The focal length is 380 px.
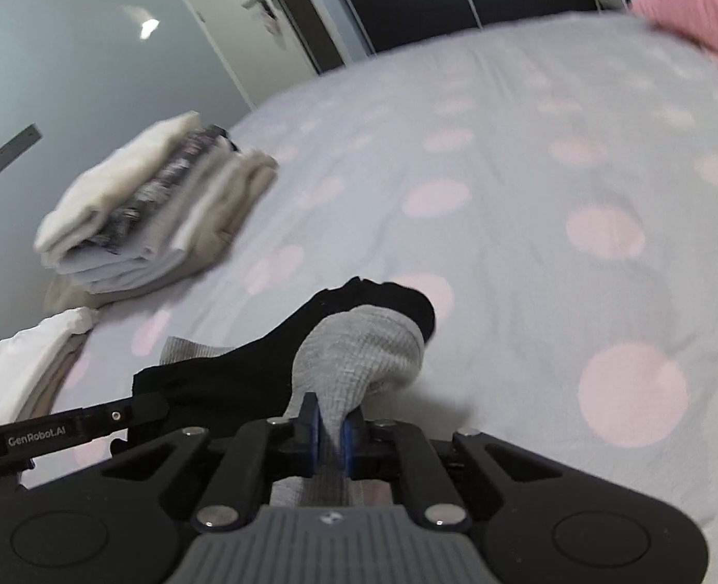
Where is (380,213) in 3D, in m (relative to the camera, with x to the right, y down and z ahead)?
(0.023, -0.084, 0.412)

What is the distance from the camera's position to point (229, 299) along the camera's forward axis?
0.40m

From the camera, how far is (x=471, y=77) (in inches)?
26.88

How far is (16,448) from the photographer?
4.80 inches

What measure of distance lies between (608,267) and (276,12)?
2.22 metres

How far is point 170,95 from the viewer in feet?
6.24

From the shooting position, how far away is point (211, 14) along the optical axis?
6.190 feet

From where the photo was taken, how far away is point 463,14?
1740 millimetres

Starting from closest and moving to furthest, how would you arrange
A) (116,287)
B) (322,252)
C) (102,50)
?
1. (322,252)
2. (116,287)
3. (102,50)

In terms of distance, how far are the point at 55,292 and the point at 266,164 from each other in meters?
0.50

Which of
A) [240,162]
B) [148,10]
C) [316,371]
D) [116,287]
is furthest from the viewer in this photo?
[148,10]

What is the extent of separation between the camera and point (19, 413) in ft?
1.18

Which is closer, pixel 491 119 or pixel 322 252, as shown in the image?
pixel 322 252

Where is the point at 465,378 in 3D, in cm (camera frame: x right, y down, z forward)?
(6.6, 5.2, 23.0)

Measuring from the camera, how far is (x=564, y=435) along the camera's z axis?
6.99 inches

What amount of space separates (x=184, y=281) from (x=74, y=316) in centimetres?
22.3

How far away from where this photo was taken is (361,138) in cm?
61.6

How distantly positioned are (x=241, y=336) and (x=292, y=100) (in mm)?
1117

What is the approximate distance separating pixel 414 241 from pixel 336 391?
253 millimetres

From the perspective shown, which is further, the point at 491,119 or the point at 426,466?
the point at 491,119

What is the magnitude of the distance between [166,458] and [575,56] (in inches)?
35.95

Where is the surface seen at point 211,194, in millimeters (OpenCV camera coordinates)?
(-204, -140, 508)

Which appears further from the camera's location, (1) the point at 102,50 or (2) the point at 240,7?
(2) the point at 240,7
